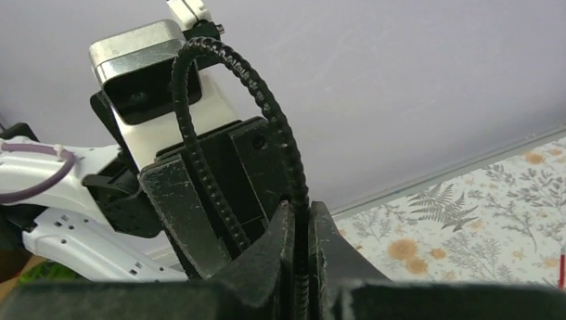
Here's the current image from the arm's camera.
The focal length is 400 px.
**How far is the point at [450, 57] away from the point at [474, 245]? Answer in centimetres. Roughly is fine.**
33

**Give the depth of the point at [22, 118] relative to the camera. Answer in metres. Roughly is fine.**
0.67

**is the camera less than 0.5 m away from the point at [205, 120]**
yep

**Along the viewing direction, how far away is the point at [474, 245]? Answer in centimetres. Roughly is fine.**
58

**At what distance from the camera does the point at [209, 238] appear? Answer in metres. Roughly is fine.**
0.19

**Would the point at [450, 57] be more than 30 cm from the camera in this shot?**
yep

